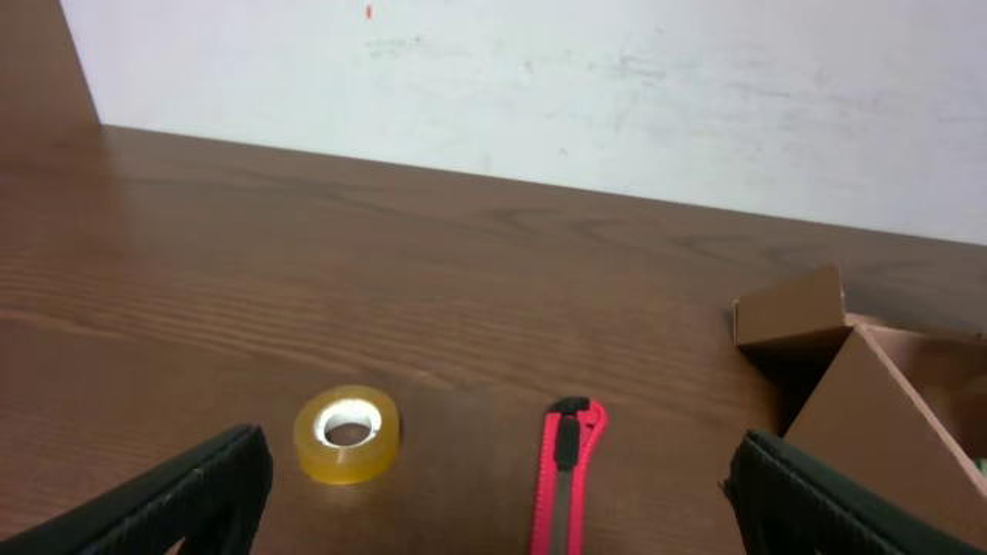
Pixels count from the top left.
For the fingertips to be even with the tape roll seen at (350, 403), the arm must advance one hundred fifty-seven millimetres.
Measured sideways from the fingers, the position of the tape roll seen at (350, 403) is eighty-four millimetres left.
